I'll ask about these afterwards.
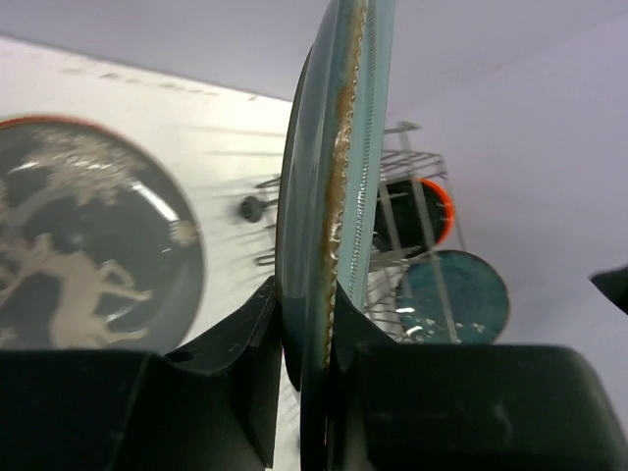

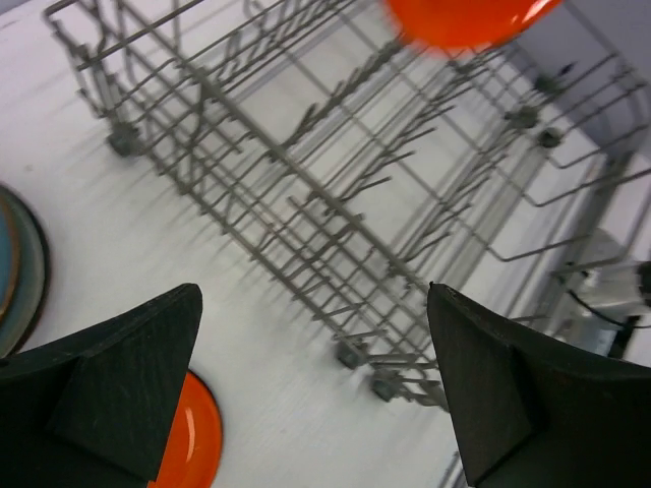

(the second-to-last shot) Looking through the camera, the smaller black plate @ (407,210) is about 714 mm away.
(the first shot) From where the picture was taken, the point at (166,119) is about 443 mm away.
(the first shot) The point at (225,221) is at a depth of 488 mm.
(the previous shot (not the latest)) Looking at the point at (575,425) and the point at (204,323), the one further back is the point at (204,323).
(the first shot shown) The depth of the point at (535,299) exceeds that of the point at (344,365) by 835 mm.
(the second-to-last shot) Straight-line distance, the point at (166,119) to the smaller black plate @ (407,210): 446 mm.
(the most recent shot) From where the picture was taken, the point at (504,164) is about 571 mm away.
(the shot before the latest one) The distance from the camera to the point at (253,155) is 558 mm.
